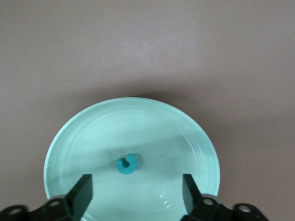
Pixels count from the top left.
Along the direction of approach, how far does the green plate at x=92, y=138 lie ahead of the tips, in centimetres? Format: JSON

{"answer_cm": 4.7}

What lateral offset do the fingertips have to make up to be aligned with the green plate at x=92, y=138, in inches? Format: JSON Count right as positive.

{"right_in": -2.2}

